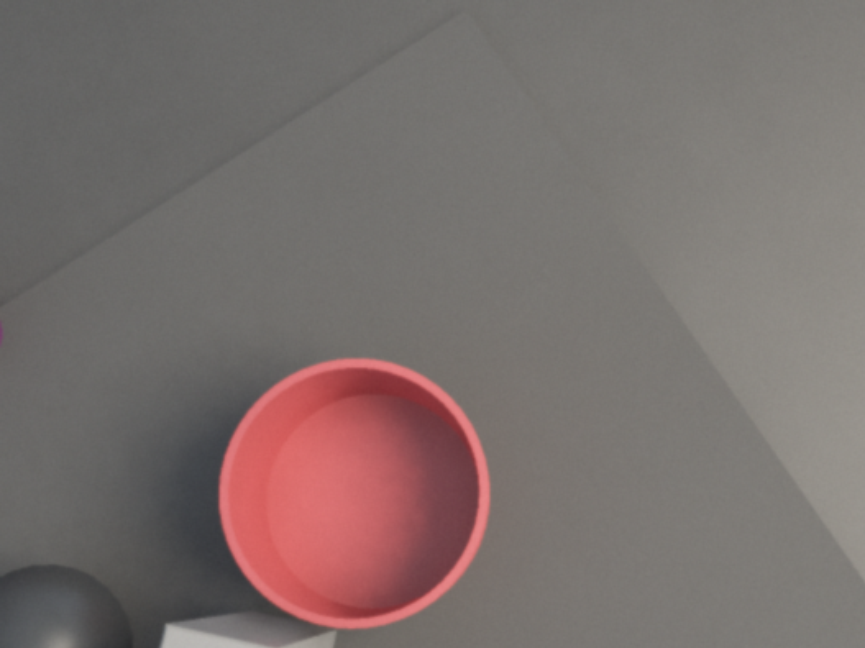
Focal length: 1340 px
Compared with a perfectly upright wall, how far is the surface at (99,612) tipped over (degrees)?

25

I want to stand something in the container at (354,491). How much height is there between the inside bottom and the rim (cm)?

5

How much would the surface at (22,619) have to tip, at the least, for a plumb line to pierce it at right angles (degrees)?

23

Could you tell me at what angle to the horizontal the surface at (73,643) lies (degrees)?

37

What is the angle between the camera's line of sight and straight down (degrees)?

11

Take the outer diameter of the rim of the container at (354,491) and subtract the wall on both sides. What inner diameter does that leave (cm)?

8

